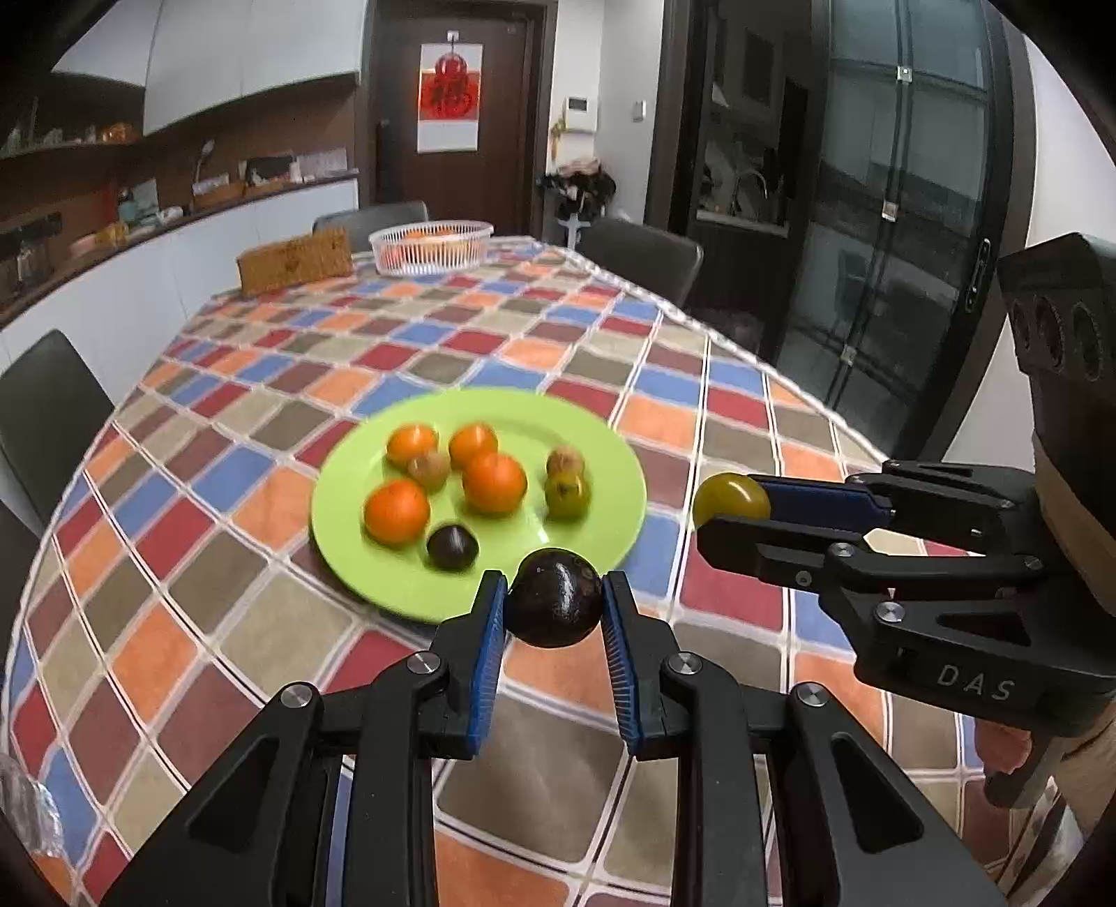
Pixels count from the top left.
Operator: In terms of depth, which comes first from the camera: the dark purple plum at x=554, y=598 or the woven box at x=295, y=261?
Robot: dark purple plum
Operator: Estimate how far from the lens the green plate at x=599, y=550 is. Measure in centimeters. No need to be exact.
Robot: 24
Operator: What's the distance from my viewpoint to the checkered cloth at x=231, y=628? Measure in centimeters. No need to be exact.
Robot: 19
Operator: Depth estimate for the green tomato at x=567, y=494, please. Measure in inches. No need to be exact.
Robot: 10
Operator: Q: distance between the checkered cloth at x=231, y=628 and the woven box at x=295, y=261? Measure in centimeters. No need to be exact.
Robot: 81
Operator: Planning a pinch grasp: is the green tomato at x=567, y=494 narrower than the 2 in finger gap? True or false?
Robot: True.
